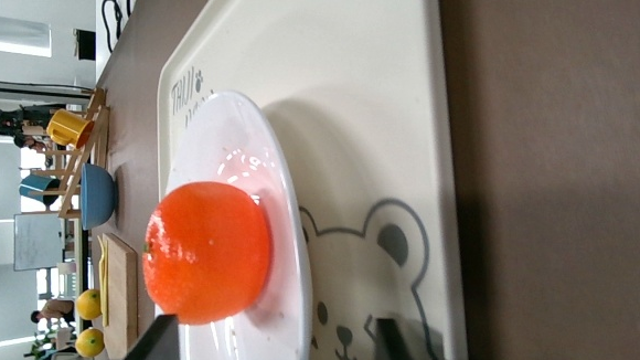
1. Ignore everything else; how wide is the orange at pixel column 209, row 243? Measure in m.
0.067 m
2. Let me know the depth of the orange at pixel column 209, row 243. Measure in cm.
20.9 cm
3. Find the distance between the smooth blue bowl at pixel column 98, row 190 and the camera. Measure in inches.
32.2 in
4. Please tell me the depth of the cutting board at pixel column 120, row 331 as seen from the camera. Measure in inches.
27.4 in
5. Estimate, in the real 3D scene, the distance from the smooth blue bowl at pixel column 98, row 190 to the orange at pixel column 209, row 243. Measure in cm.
70.4 cm
